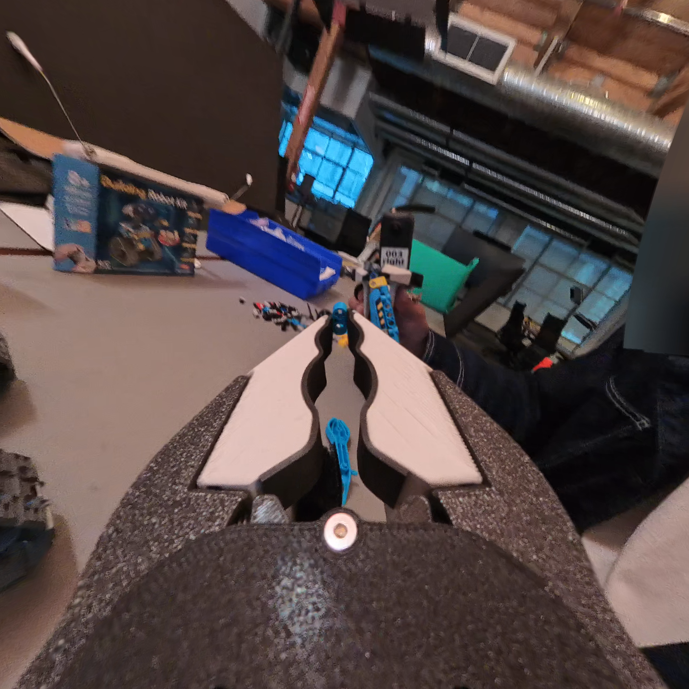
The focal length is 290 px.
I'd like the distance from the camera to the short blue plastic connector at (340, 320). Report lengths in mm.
It's roughly 140 mm from the lens.
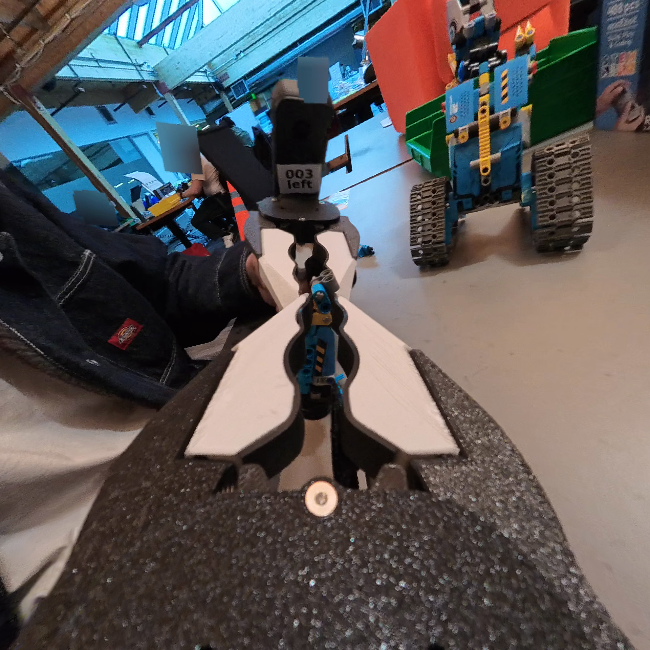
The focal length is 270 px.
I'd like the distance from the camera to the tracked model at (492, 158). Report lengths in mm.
It's roughly 246 mm from the lens.
